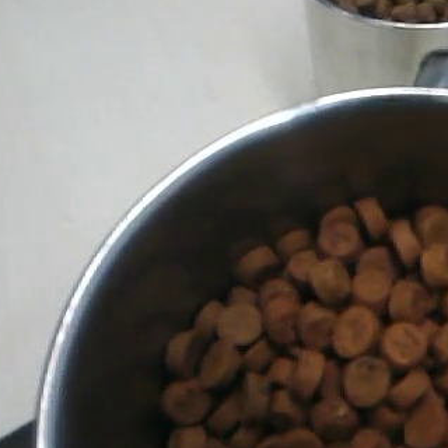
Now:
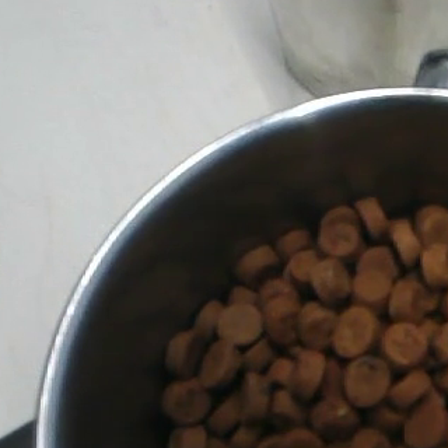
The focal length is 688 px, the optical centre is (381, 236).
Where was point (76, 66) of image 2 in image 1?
[142, 138]
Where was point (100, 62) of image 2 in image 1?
[163, 136]
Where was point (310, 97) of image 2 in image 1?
hidden
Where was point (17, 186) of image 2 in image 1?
[93, 243]
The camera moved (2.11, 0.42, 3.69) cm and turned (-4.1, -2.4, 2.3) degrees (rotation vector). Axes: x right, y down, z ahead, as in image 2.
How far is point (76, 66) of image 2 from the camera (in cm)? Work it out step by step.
In image 1: (142, 138)
Lens distortion: small
With the camera's turn undone = (142, 138) rotated by (4.1, 2.4, -2.3) degrees = (166, 98)
Parallax in x = 166 - 76 = 90 px
Pixels from centre = 166 - 381 = -215 px
Depth = (focal length * move right - pixels from centre * move ahead) / parallax = (688 * 2.11 - (-215) * 3.69) / 90 = (1451.68 - (-793.35)) / 90 = 2245.03 / 90 = 24.9 cm
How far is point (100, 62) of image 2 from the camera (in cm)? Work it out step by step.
In image 1: (163, 136)
Lens distortion: small
With the camera's turn undone = (163, 136) rotated by (4.1, 2.4, -2.3) degrees = (187, 95)
Parallax in x = 187 - 100 = 87 px
Pixels from centre = 187 - 381 = -194 px
Depth = (focal length * move right - pixels from centre * move ahead) / parallax = (688 * 2.11 - (-194) * 3.69) / 87 = (1451.68 - (-715.86)) / 87 = 2167.54 / 87 = 24.9 cm
